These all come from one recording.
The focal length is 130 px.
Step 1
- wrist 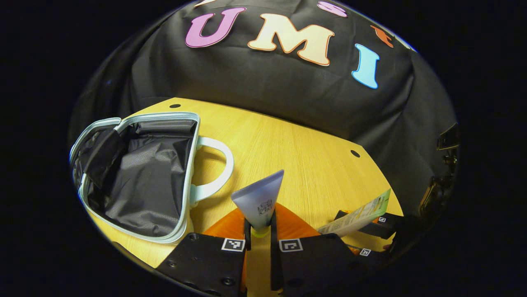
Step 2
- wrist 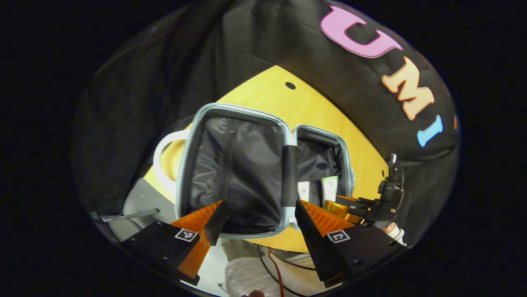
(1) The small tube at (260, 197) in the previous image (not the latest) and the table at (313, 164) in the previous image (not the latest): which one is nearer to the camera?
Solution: I'd say the small tube.
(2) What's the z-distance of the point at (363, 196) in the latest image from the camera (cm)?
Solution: About 47 centimeters.
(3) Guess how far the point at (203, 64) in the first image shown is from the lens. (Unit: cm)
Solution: I'd estimate 43 centimeters.
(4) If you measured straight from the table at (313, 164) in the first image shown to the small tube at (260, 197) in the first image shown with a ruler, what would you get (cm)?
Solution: Roughly 30 centimeters.
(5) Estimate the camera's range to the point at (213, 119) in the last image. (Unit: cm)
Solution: Somewhere near 30 centimeters.
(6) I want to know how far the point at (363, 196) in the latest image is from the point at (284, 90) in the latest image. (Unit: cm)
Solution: I get 68 centimeters.
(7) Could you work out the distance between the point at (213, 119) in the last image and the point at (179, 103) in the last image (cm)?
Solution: Around 56 centimeters.
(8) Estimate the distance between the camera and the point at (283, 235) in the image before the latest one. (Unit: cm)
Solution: 7 centimeters, roughly.
